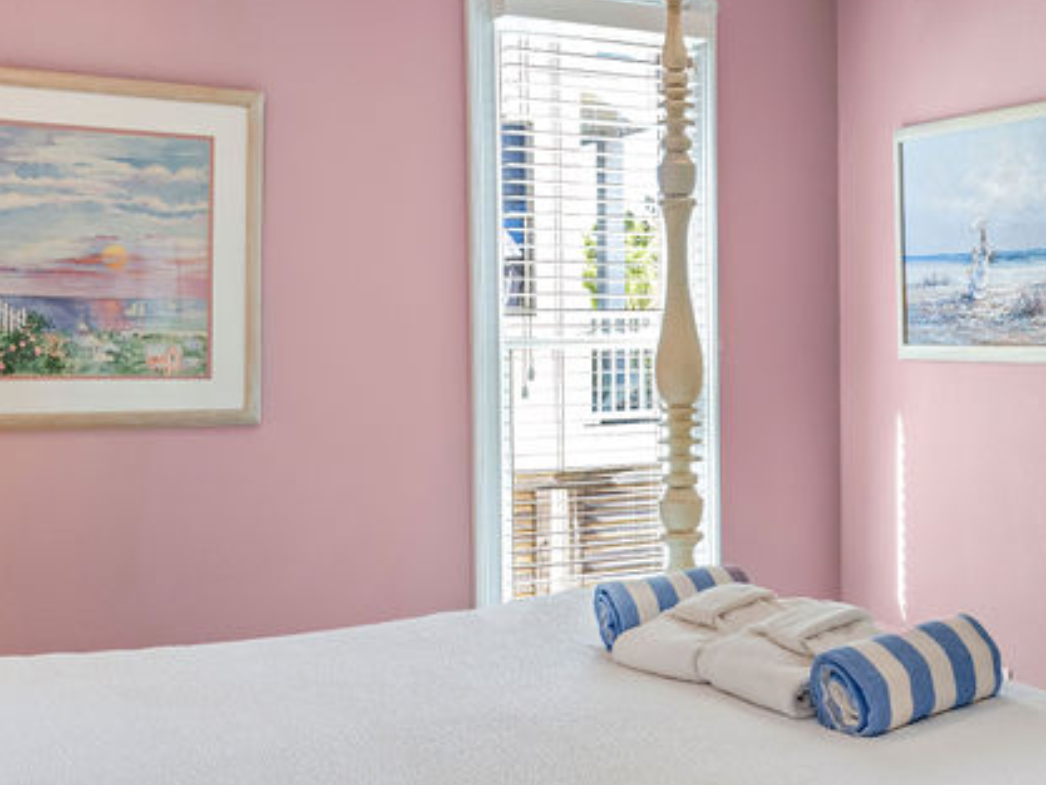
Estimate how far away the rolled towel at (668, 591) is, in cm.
237.7
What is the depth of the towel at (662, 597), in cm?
237.7
